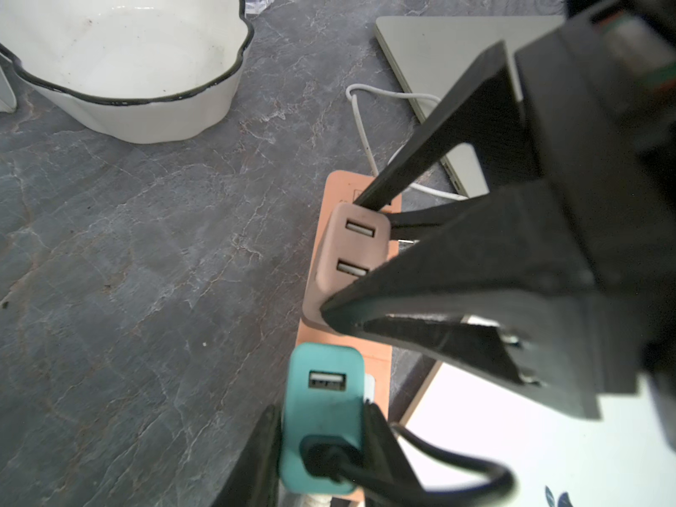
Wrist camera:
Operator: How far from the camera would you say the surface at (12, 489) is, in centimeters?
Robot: approximately 11.2 centimeters
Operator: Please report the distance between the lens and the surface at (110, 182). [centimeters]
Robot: approximately 16.7 centimeters
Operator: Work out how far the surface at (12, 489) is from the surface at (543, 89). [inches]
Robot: approximately 9.1 inches
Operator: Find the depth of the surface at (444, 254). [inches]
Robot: approximately 2.5 inches
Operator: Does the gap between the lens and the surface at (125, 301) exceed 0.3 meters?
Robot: no
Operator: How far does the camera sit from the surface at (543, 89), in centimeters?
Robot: approximately 6.7 centimeters
